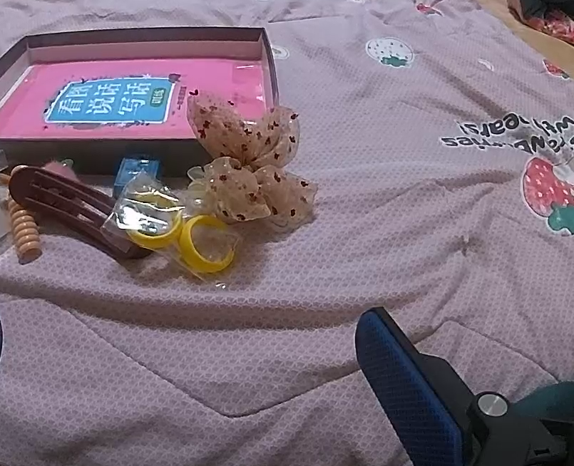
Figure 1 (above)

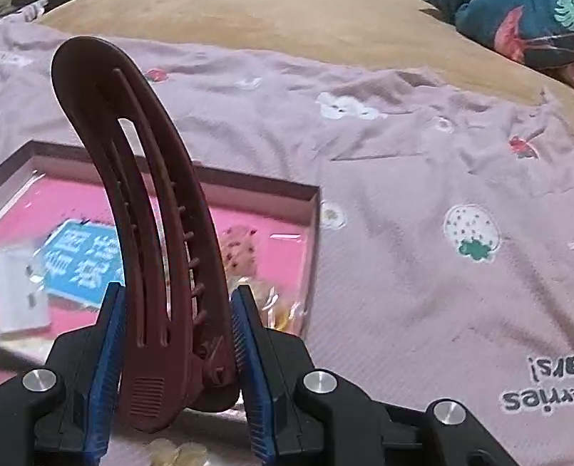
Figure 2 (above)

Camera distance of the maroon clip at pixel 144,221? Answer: Around 4.2 inches.
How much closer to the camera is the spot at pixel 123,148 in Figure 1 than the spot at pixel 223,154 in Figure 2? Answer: 6.1 inches.
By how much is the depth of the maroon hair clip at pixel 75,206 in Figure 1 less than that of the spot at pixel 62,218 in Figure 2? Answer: 3.7 inches.
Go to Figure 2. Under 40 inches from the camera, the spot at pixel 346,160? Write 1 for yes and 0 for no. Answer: 1
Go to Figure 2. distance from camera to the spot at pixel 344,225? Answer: Around 15.7 inches.
